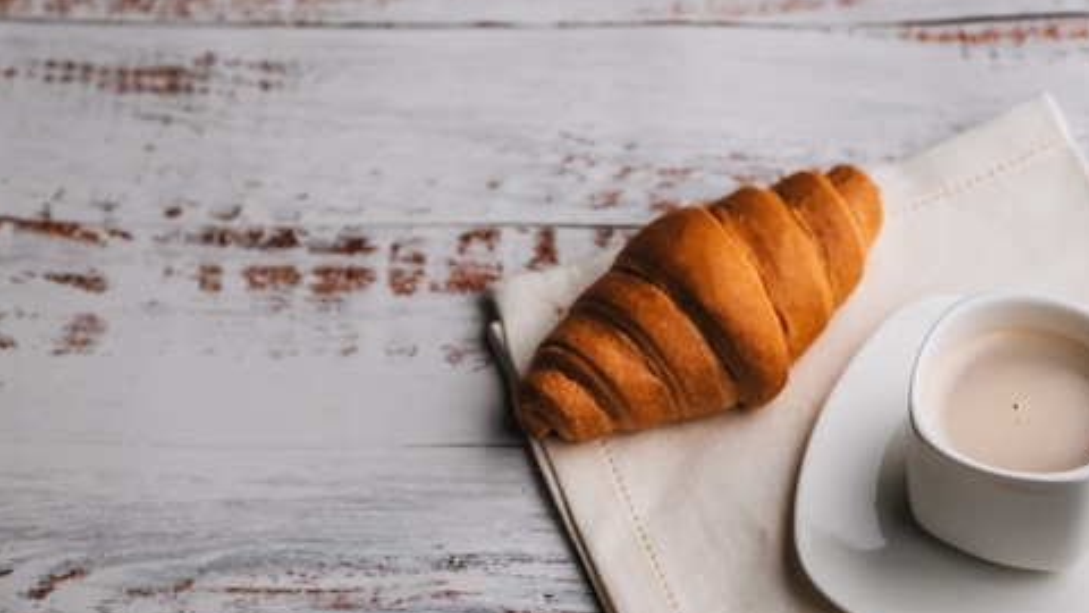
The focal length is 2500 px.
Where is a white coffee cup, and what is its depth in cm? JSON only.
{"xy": [1035, 432], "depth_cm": 79.7}
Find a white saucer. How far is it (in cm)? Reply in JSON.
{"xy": [990, 593], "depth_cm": 81.7}
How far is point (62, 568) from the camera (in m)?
0.860
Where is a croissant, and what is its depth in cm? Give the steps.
Location: (702, 307)
Endpoints: (525, 425), (874, 198)
Apparent size = sqrt((874 - 525)^2 + (425 - 198)^2) = 416 px
Physical size: about 14.3 cm
Depth = focal length * physical size / apparent size = 2500 * 14.3 / 416 = 85.9 cm
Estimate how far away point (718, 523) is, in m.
0.855
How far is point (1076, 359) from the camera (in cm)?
80.6
